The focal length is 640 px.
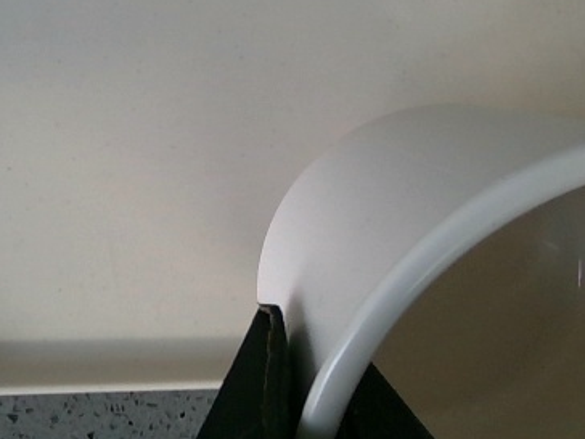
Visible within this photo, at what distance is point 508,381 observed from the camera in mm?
168

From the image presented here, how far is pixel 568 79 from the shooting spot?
0.212 metres

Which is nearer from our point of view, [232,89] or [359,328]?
[359,328]

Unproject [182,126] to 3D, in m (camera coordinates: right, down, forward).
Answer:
(-0.032, -0.027, 0.183)

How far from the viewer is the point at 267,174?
191 mm

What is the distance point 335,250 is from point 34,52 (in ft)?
0.389

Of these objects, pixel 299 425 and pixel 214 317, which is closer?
pixel 299 425

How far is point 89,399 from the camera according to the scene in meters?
0.189

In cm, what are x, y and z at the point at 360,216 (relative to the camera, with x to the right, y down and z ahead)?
(1.0, -0.1, 9.9)

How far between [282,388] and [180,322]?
11.8 centimetres

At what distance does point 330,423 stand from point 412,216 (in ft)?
0.085

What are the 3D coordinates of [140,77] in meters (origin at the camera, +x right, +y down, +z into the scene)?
(-0.043, -0.040, 0.179)

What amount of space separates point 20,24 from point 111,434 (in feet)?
0.405

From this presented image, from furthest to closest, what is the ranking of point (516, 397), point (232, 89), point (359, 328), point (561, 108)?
point (561, 108), point (232, 89), point (516, 397), point (359, 328)

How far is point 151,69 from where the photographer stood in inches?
7.06

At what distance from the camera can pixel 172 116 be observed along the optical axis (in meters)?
0.182

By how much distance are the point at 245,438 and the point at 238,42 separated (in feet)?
0.450

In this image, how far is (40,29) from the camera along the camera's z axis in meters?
0.171

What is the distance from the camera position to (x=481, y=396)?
0.168 metres

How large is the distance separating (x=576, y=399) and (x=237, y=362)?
10.7 centimetres

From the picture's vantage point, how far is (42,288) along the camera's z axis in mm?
180

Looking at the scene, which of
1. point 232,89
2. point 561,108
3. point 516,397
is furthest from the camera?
point 561,108

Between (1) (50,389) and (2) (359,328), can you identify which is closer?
(2) (359,328)
